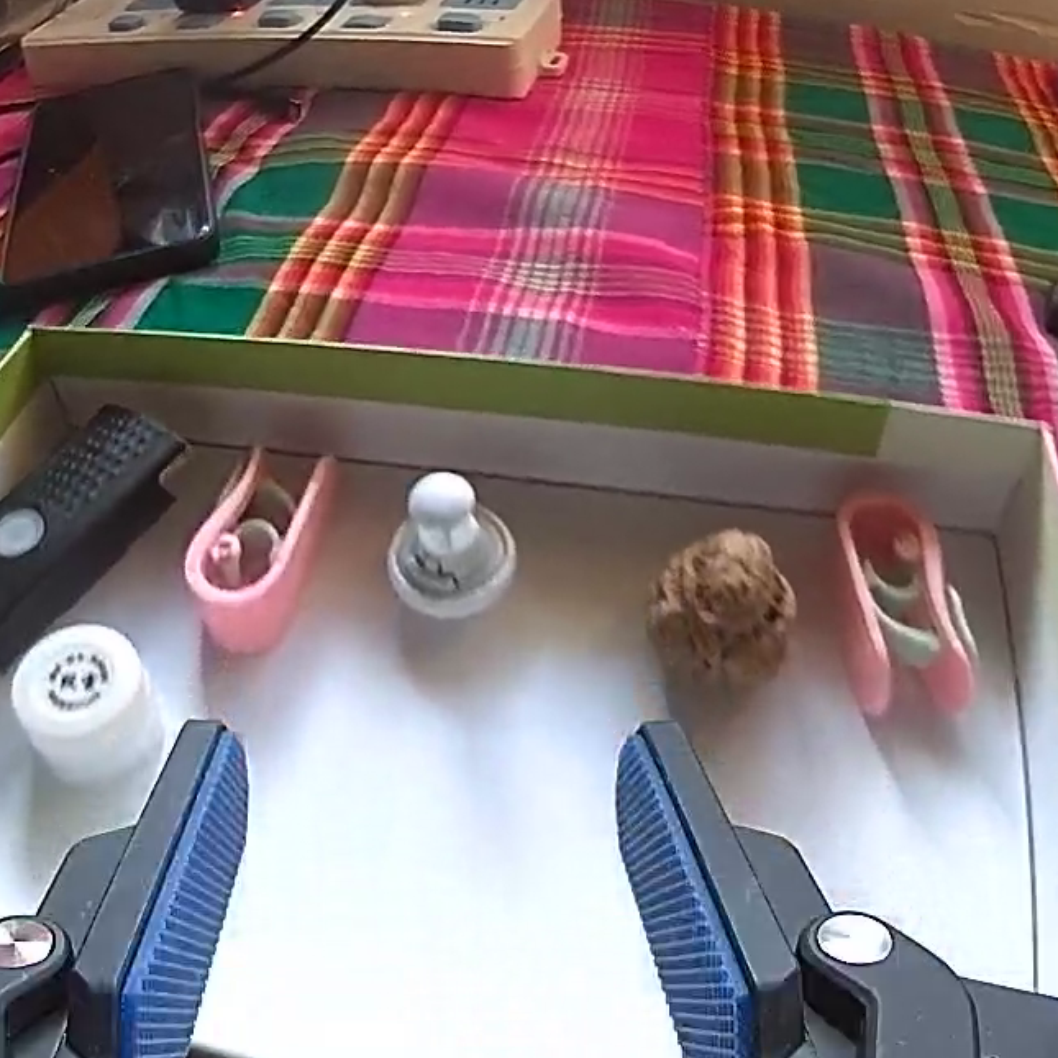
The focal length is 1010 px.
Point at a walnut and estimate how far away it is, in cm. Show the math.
Location: (725, 604)
Endpoints: (707, 680), (741, 530)
Apparent size = sqrt((741 - 707)^2 + (680 - 530)^2) = 154 px
Physical size ≈ 2.9 cm
Distance = focal length * physical size / apparent size = 1010 * 2.9 / 154 = 19.0 cm
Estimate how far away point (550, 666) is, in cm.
20.0
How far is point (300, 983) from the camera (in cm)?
15.9
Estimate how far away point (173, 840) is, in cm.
9.4
